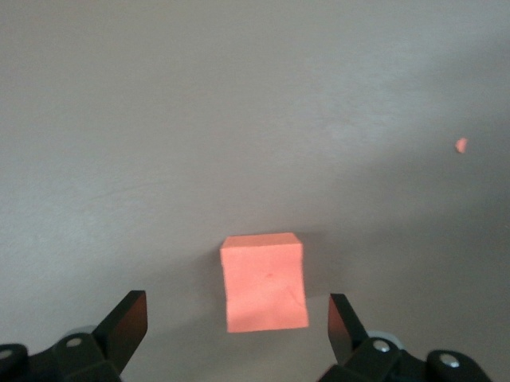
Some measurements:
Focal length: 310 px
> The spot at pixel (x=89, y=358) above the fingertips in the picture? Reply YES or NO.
NO
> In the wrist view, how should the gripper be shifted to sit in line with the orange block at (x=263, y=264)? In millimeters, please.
14 to the right and 7 up
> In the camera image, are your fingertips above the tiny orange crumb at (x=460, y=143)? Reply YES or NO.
NO
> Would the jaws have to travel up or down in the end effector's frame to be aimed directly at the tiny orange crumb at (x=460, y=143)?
up
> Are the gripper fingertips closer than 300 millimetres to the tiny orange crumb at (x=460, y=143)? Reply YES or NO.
YES
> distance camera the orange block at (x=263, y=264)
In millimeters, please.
220
